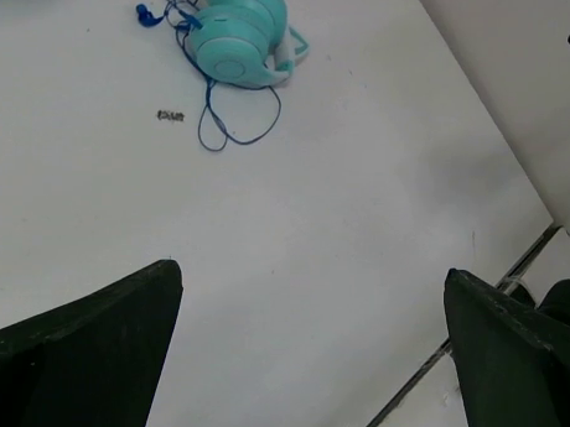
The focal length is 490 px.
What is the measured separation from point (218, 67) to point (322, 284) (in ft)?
0.85

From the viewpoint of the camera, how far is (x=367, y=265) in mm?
577

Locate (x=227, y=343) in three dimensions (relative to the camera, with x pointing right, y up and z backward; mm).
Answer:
(-53, -122, -462)

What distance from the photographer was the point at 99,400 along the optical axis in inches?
4.17

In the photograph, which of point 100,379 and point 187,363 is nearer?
point 100,379

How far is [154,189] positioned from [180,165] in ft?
0.13

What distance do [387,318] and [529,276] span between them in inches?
11.76

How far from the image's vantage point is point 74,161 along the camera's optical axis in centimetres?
45.5

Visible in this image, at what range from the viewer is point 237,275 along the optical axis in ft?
1.61

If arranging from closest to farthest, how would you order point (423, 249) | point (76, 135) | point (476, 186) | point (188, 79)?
point (76, 135), point (188, 79), point (423, 249), point (476, 186)

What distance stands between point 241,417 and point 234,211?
7.95 inches

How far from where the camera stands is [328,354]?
0.51 metres

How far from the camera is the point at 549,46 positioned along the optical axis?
726 mm

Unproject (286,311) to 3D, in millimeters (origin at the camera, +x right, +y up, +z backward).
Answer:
(3, -101, -504)

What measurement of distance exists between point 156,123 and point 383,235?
0.30 meters

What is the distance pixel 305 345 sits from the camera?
0.50 m

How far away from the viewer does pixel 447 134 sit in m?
0.75

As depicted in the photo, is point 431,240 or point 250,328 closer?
point 250,328

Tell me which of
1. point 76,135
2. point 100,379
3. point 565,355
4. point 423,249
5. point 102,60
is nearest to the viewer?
point 565,355

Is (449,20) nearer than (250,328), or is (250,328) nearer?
(250,328)

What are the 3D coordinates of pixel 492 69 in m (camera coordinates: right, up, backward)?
(0.357, 0.248, -0.809)

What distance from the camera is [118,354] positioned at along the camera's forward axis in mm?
115

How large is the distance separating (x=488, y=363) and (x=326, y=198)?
48.0 cm
